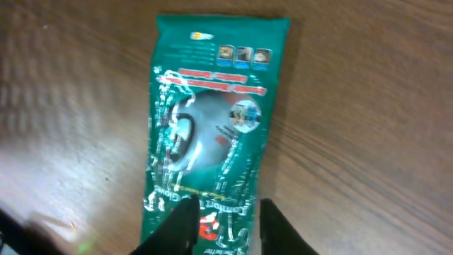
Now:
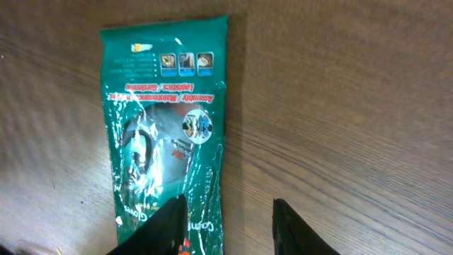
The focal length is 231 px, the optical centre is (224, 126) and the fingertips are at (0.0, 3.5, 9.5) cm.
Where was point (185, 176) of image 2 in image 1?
[225, 161]
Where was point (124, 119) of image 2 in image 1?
[171, 101]
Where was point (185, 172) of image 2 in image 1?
[226, 157]
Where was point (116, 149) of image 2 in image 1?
[156, 129]
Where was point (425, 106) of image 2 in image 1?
out of view
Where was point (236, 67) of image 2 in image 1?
[286, 66]
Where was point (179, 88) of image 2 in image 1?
[232, 79]
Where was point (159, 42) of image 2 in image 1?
[220, 34]
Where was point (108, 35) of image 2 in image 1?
[168, 20]
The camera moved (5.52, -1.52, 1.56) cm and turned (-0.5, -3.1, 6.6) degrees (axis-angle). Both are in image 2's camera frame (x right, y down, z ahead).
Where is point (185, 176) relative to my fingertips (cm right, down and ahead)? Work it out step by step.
Match in image 1: (225, 161)
Lens distortion: small
Corrected for the turn = (225, 161) rotated by (0.5, 3.1, -6.6) degrees = (241, 158)
Parallax in x = 241 - 185 = 56 px
Pixels from centre = 241 - 224 = 17 px
Depth = (focal length × move right - pixels from centre × move ahead) / parallax = (231 × 5.52 - 17 × 1.56) / 56 = (1275.12 - 26.52) / 56 = 1248.6 / 56 = 22.3 cm
Right of the camera = (x - centre x) × depth / focal length = (185 - 224) × 22.3 / 231 = -3.8 cm
Down from the camera = (y - centre y) × depth / focal length = (176 - 126) × 22.3 / 231 = 4.8 cm
Offset = (right, down, depth) - fingertips = (-3.8, 4.8, 22.3) - (0.0, 3.5, 9.5) = (-3.8, 1.3, 12.8) cm
Between the fingers? no
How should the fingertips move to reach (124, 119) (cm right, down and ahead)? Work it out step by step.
Match in image 1: (171, 101)
Lens distortion: small
Corrected for the turn = (171, 101) rotated by (0.5, 3.1, -6.6) degrees = (181, 105)
Parallax in x = 181 - 124 = 57 px
Pixels from centre = 181 - 224 = -43 px
Depth = (focal length × move right - pixels from centre × move ahead) / parallax = (231 × 5.52 - (-43) × 1.56) / 57 = (1275.12 - (-67.08)) / 57 = 1342.2 / 57 = 23.5 cm
Right of the camera = (x - centre x) × depth / focal length = (124 - 224) × 23.5 / 231 = -10.2 cm
Down from the camera = (y - centre y) × depth / focal length = (119 - 126) × 23.5 / 231 = -0.7 cm
Offset = (right, down, depth) - fingertips = (-10.2, -0.7, 23.5) - (0.0, 3.5, 9.5) = (-10.2, -4.2, 14.0) cm
Between the fingers? no
